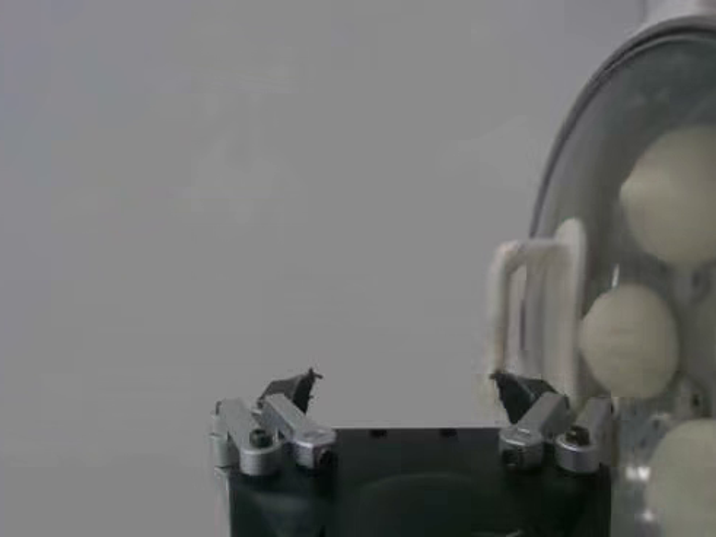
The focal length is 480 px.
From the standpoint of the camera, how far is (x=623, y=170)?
11.92 inches

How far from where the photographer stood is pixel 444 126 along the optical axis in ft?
1.893

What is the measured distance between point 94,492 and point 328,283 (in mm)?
366

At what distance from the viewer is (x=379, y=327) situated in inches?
22.78

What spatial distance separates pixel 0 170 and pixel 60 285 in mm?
156

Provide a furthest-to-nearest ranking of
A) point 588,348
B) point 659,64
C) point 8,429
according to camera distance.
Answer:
point 8,429
point 588,348
point 659,64

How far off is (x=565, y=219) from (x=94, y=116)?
549 millimetres

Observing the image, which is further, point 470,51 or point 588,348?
point 470,51

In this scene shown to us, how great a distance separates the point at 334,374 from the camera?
0.578 m

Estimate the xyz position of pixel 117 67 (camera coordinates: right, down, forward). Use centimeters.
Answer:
(-29.0, -24.2, 58.9)

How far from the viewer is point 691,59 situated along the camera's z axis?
221 millimetres

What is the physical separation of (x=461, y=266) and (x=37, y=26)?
0.586 metres

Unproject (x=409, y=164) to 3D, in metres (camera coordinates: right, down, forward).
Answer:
(0.062, -0.126, 0.578)

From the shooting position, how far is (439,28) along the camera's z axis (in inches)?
22.87

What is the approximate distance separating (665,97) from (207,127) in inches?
19.28

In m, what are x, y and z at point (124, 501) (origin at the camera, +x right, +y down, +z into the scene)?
(-0.272, 0.272, 0.568)

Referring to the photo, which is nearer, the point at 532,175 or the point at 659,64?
the point at 659,64

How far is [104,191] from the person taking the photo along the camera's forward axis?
1.921 ft

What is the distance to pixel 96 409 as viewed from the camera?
1.887 ft

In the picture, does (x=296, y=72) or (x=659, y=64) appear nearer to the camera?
(x=659, y=64)

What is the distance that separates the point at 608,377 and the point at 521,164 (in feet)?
1.086

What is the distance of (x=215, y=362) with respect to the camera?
578mm

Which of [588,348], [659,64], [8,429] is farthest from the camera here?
[8,429]
